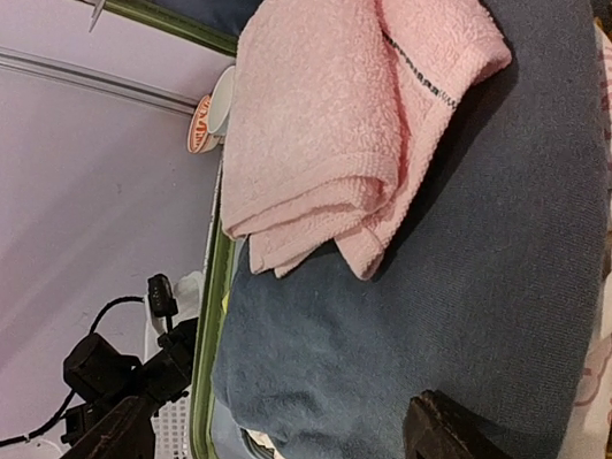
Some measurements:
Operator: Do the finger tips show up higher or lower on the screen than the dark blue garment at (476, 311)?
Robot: lower
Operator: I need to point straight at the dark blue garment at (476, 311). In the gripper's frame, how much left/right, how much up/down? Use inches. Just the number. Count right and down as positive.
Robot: (2.0, -1.1)
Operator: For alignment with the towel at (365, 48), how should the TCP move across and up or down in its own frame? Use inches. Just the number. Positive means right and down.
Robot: (1.1, -3.4)
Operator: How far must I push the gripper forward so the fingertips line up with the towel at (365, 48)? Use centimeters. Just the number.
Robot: 6.7
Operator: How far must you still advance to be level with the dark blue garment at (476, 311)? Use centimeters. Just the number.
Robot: 0.8
